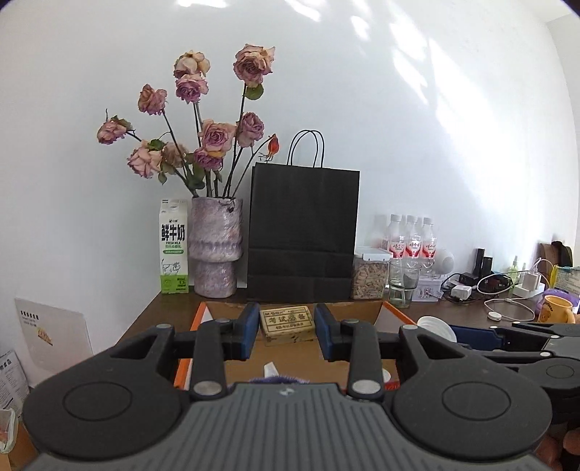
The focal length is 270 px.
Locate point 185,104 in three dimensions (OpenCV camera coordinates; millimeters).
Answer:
(-289, -388, 654)

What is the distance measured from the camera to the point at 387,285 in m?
0.695

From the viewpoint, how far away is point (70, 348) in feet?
2.356

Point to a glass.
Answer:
(402, 286)

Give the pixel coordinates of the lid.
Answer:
(435,326)

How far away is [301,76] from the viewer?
0.677m

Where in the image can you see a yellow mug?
(555, 308)

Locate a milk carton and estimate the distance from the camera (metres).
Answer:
[173,249], 0.623 metres

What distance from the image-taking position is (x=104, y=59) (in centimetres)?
58.1

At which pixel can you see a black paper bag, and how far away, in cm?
(303, 231), 64.2 cm

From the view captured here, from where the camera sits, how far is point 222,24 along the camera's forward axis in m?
0.617

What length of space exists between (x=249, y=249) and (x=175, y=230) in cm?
18.9

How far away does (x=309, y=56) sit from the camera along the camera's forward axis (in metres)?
0.667

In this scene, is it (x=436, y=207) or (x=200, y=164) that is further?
(x=436, y=207)

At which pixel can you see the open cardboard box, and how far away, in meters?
(389, 312), 0.457 meters

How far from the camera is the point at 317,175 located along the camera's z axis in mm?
634

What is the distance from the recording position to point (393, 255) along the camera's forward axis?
0.724 metres

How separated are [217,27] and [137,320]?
32.91 inches

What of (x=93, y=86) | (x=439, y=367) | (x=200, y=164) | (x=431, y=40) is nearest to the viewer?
(x=439, y=367)

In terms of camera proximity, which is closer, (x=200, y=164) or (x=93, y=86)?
(x=200, y=164)

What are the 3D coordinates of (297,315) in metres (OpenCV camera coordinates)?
(0.006, 0.042, 0.152)

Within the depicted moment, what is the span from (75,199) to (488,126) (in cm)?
149.0

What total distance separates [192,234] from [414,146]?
2.288ft
